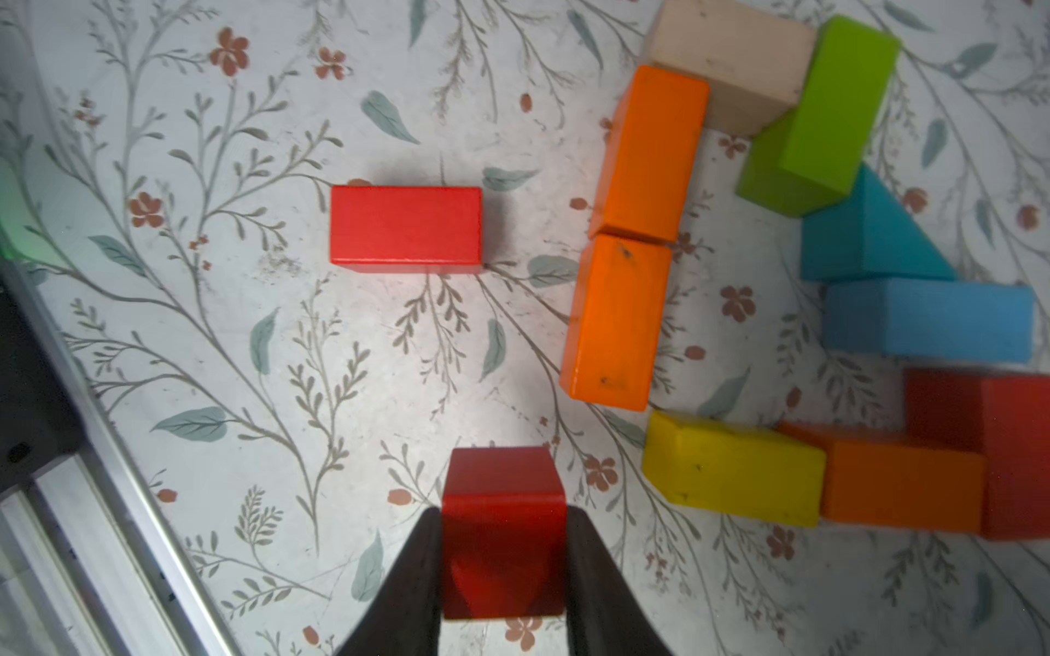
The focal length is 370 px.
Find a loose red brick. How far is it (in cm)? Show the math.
Location: (406, 227)
Opposite edges: (330, 228), (482, 230)
Apparent size = sqrt((482 - 330)**2 + (230 - 228)**2) = 152 px
Actual size ~ 5.7 cm
Depth = focal length * actual size / apparent size = 370 * 5.7 / 152 = 13.9 cm
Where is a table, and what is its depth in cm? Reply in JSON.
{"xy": [227, 351], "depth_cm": 16.5}
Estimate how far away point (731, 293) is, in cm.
17.0
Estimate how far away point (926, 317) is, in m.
0.14
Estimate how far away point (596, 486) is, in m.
0.17
